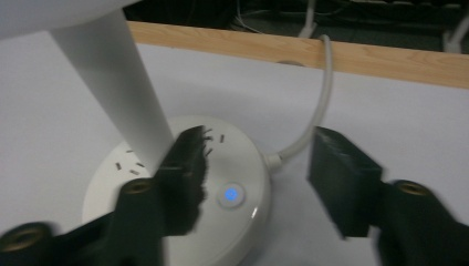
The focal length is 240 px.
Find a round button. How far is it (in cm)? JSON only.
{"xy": [230, 196], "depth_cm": 14.0}
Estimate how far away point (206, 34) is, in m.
0.38
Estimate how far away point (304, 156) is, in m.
0.19
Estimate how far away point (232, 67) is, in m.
0.28
